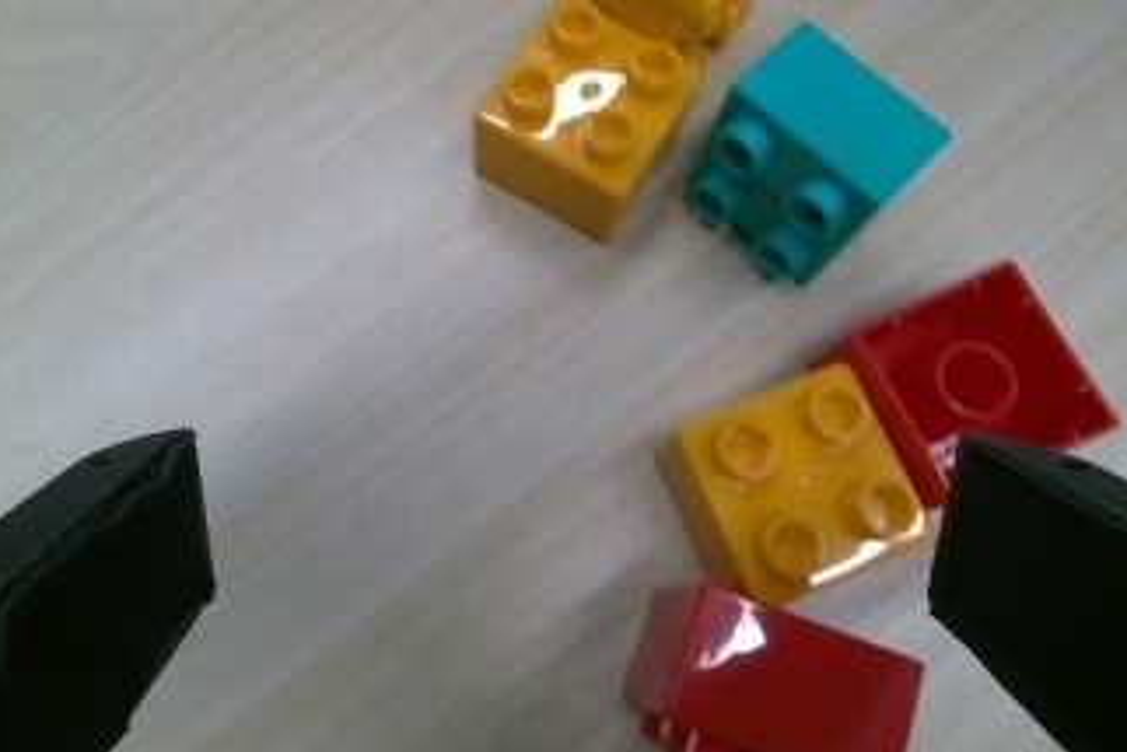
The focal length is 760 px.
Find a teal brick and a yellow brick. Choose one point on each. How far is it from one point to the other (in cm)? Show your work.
Teal brick: pixel (824, 141), depth ≈ 12.1 cm
Yellow brick: pixel (782, 470), depth ≈ 12.1 cm
Difference across the image ≈ 5.3 cm
Depth difference = 12.1 - 12.1 = 0.0 cm
Distance = sqrt(difference across the image^2 + depth difference^2) = sqrt(5.3^2 + 0.0^2) = 5.3 cm
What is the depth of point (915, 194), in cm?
15.4
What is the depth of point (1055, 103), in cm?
16.0
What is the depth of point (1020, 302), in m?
0.12
